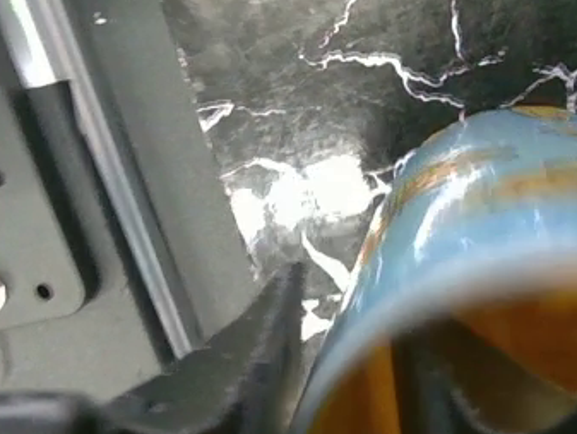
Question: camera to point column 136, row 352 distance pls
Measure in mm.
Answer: 239 mm

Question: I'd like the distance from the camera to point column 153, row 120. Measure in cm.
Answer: 21.4 cm

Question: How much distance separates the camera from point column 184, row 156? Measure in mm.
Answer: 216 mm

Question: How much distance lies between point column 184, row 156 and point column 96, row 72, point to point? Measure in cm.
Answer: 3.8 cm

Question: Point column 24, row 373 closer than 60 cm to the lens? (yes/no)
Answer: yes

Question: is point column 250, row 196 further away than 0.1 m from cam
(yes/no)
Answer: yes

